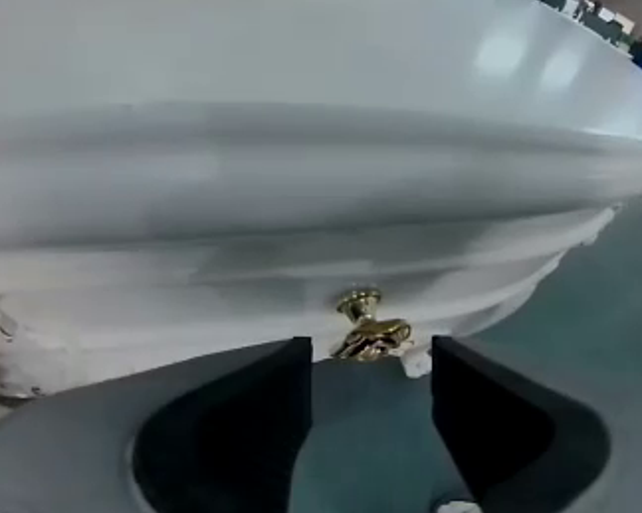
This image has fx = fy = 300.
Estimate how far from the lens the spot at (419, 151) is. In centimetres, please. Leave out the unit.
4.3

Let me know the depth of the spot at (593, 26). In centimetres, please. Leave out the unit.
256.8

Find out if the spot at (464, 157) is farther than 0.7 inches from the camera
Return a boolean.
true

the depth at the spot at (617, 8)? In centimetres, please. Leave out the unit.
240.8

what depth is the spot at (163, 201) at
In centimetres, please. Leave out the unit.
5.4

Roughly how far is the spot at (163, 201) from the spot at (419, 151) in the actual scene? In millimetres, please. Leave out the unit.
46

